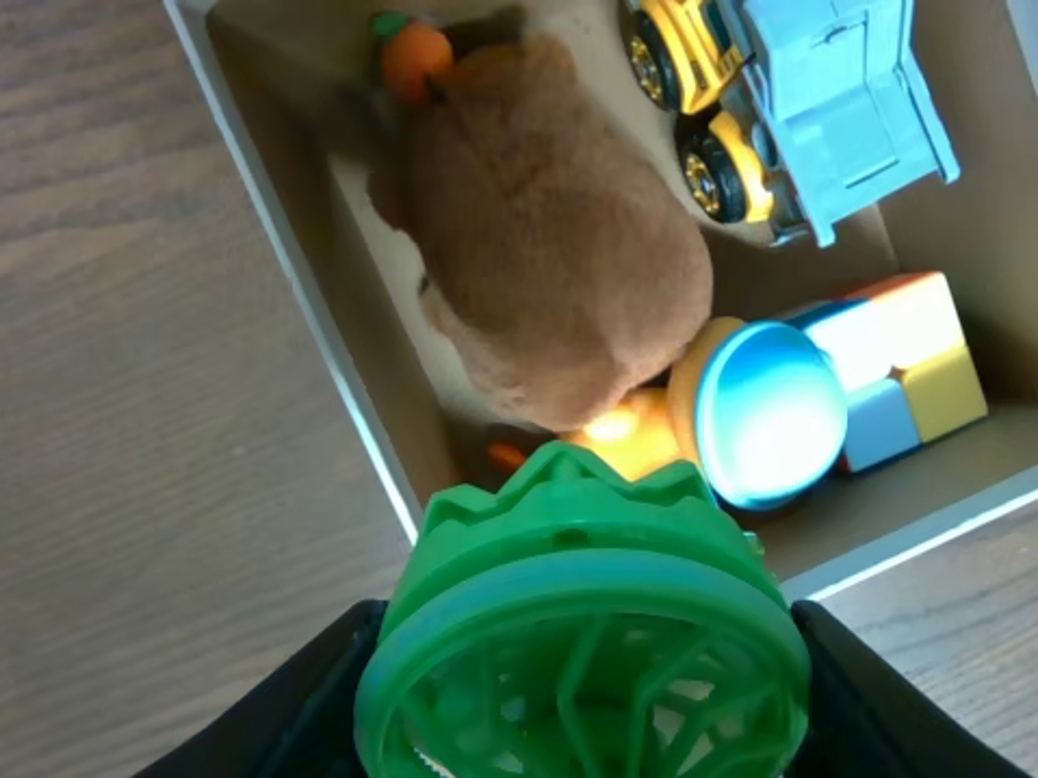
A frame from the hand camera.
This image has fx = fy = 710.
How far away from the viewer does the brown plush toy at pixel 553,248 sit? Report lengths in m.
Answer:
about 0.175 m
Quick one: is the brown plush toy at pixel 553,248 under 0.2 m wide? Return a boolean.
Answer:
true
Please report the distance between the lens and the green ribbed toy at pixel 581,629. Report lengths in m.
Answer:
about 0.071 m
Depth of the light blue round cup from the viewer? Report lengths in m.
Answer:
about 0.191 m
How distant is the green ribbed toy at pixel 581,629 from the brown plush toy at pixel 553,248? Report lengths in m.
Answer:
about 0.120 m
